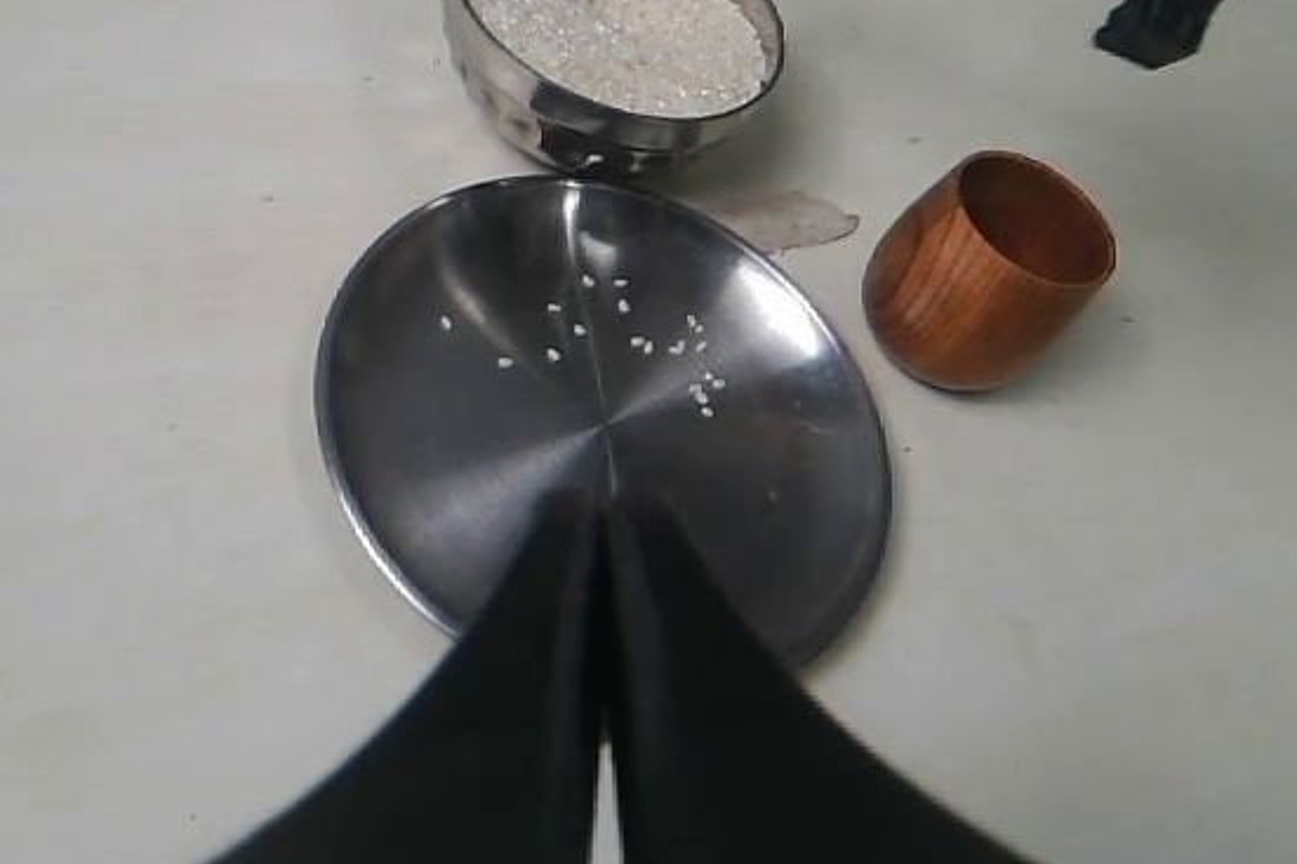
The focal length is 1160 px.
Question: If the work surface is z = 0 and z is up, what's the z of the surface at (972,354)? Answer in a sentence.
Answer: Its height is 0.03 metres.

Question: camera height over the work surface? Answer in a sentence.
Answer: It's 0.33 metres up.

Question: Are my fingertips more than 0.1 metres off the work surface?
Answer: yes

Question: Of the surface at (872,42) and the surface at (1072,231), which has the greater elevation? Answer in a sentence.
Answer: The surface at (1072,231) is higher.

